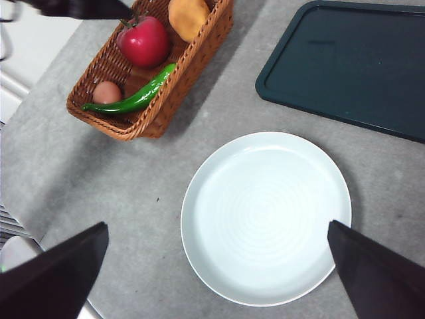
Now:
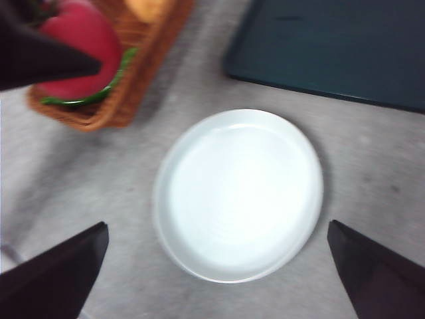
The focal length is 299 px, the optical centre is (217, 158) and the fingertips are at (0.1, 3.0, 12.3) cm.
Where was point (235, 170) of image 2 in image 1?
[262, 192]
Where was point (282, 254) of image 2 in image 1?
[307, 283]
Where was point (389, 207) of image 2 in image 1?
[420, 246]
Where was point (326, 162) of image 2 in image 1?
[357, 193]
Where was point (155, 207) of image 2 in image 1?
[181, 219]
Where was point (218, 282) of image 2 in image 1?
[239, 303]
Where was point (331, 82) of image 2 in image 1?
[365, 112]
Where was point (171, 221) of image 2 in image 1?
[196, 236]
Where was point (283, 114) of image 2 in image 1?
[315, 140]
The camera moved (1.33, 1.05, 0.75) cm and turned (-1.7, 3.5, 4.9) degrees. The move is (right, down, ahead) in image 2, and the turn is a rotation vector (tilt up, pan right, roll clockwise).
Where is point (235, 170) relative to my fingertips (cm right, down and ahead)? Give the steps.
Same point in image 1: (262, 192)
Lens distortion: small
With the camera's turn undone = (262, 192) rotated by (1.7, -3.5, -4.9) degrees = (246, 180)
Shift in x = 246 − 235 = 11 px
Pixels from centre = 246 − 217 = 29 px
Depth = (focal length × move right − pixels from centre × move ahead) ÷ shift = (299 × 1.33 − 29 × 0.75) ÷ 11 = (397.67 − 21.75) ÷ 11 = 375.92 ÷ 11 = 34.2 cm
Right of the camera = (x − centre x) × depth ÷ focal length = (235 − 217) × 34.2 ÷ 299 = 2.1 cm
Down from the camera = (y − centre y) × depth ÷ focal length = (170 − 158) × 34.2 ÷ 299 = 1.4 cm
From the fingertips = (right, down, depth) − fingertips = (2.1, 1.4, 34.2) − (0.1, 3.0, 12.3) = (2.0, -1.6, 21.9) cm
Would closing now pinch that exact spot? no
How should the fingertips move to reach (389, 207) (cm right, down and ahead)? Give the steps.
Same point in image 1: (420, 246)
Lens distortion: small
With the camera's turn undone = (420, 246) rotated by (1.7, -3.5, -4.9) degrees = (399, 217)
Shift in x = 399 − 389 = 10 px
Pixels from centre = 399 − 217 = 182 px
Depth = (focal length × move right − pixels from centre × move ahead) ÷ shift = (299 × 1.33 − 182 × 0.75) ÷ 10 = (397.67 − 136.5) ÷ 10 = 261.17 ÷ 10 = 26.1 cm
Right of the camera ≈ 14.8 cm
Down from the camera ≈ 4.2 cm
From the fingertips = (right, down, depth) − fingertips = (14.8, 4.2, 26.1) − (0.1, 3.0, 12.3) = (14.7, 1.2, 13.8) cm
Would closing now pinch that exact spot? no
